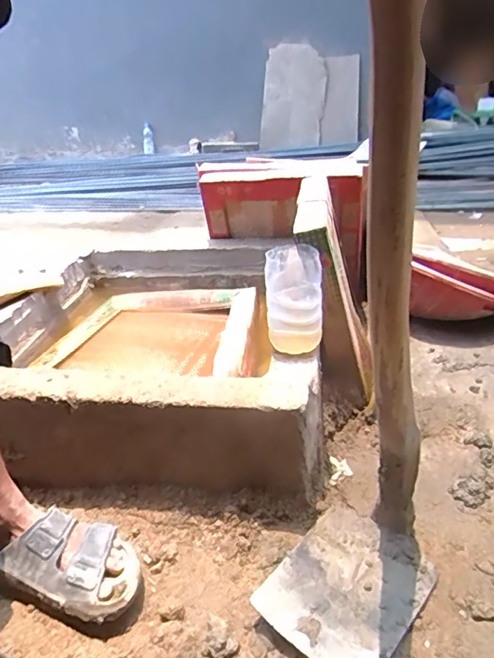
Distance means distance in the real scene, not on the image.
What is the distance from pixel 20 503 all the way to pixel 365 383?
0.620 meters

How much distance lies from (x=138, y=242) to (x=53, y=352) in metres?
1.375

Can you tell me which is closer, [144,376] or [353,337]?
[144,376]

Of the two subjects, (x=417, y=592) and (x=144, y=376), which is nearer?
(x=417, y=592)

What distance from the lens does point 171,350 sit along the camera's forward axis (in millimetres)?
1086

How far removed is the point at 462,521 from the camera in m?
0.750

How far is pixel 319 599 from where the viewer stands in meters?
0.618

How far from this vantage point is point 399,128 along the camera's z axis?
33.3cm

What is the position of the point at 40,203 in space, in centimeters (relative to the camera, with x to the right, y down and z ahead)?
(-109.5, -66.5, 259.4)

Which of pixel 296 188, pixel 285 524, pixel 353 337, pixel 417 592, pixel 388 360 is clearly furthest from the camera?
pixel 296 188

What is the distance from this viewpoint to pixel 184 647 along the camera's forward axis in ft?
1.935

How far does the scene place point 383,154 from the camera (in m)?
0.354

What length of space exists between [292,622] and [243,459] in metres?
0.213

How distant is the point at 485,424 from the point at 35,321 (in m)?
0.986

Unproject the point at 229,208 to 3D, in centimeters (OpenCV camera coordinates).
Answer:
(-4.5, -30.9, 124.7)

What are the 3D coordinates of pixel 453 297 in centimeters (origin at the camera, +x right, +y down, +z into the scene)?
(48.5, -7.3, 115.0)

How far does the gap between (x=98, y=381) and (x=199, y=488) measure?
0.224 m

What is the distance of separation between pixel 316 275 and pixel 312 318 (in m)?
0.065

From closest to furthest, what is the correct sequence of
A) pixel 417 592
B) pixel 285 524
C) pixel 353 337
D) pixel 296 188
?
1. pixel 417 592
2. pixel 285 524
3. pixel 353 337
4. pixel 296 188

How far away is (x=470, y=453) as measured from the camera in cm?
88.7

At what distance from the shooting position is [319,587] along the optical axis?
24.96 inches

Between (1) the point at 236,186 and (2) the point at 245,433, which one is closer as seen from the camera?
(2) the point at 245,433

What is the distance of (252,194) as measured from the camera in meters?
1.198
